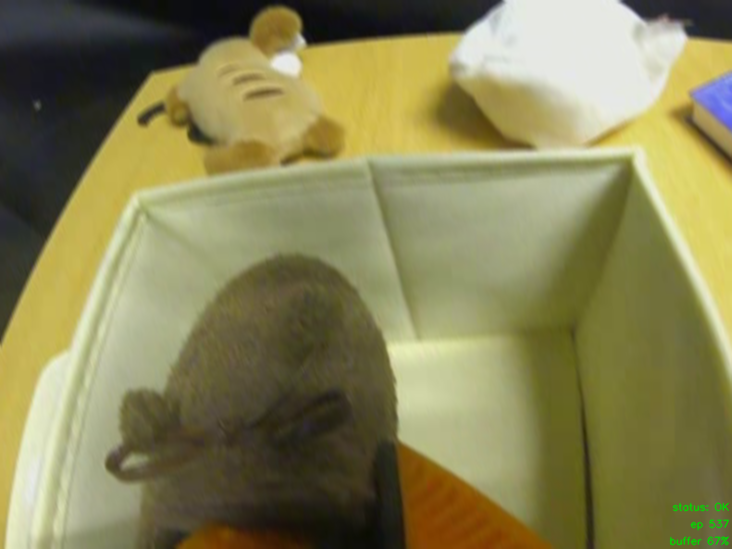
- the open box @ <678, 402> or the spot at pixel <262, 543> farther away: the open box @ <678, 402>
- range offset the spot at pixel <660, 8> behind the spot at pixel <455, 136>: 7 cm
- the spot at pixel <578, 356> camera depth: 27 cm
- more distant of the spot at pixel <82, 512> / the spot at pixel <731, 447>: the spot at pixel <82, 512>
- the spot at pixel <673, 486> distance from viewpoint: 13 cm
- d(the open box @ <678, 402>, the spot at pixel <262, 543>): 13 cm
